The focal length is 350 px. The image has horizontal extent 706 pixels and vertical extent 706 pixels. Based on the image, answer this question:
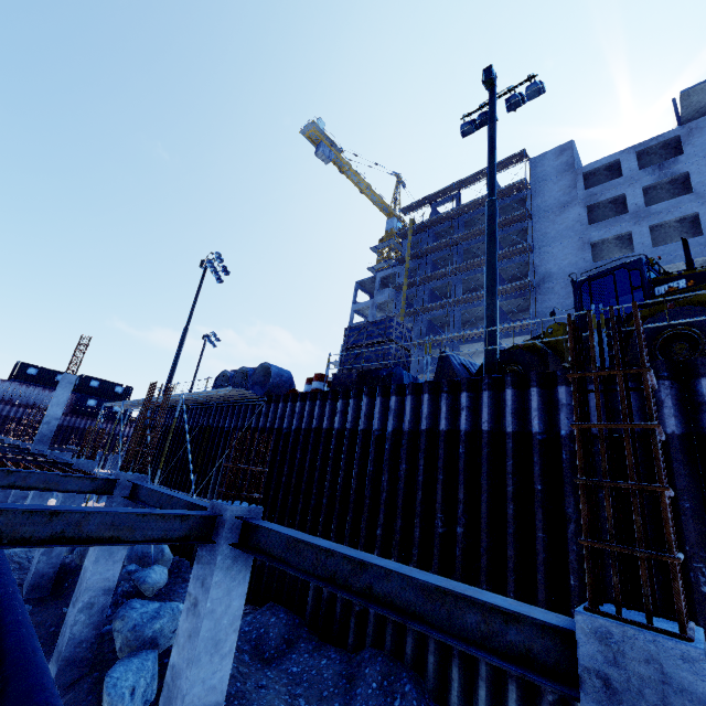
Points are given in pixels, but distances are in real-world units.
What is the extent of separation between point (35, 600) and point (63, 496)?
2.88 meters

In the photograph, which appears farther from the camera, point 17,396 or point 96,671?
point 17,396

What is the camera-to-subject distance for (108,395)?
46094 millimetres

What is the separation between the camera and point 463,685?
6.33 metres

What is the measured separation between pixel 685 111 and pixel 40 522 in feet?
162

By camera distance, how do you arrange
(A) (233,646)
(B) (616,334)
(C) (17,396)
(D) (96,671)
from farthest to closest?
(C) (17,396) > (D) (96,671) > (A) (233,646) > (B) (616,334)

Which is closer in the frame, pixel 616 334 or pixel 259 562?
pixel 616 334

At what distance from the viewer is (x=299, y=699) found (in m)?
6.70

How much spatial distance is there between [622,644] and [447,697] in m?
6.34

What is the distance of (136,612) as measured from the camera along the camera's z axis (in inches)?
306

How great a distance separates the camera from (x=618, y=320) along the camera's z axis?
9688 mm

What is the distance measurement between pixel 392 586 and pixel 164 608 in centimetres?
759

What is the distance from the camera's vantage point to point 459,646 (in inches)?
109

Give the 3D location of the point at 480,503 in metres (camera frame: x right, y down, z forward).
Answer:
(2.58, 3.05, 7.14)

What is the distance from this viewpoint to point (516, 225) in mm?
36594

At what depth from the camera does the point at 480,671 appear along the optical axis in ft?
20.3

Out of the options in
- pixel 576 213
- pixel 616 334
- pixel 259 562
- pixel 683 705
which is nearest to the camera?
pixel 683 705

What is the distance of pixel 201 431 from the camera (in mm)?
16328

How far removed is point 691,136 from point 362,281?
35.1m

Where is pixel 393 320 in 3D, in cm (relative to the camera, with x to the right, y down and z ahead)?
(135, -109, 1180)

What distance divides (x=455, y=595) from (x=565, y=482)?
4.35 meters

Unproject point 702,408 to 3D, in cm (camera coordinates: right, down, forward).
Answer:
(542, 87, 548)

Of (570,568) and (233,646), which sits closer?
(233,646)
